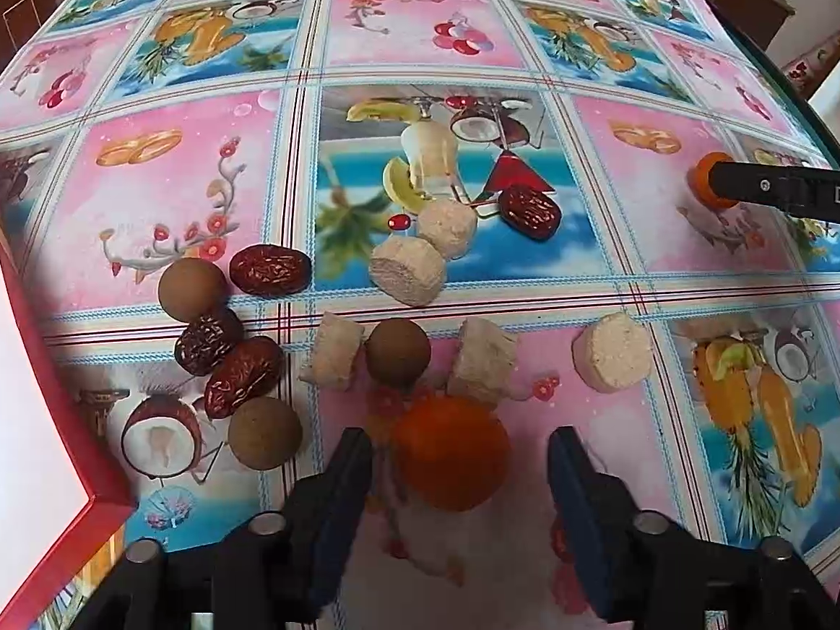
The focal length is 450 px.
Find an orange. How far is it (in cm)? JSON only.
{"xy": [450, 446], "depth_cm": 11.5}
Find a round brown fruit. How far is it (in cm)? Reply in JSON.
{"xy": [265, 433], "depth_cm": 11.8}
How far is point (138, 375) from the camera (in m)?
0.131
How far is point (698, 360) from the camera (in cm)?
17.6
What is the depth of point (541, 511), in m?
0.138
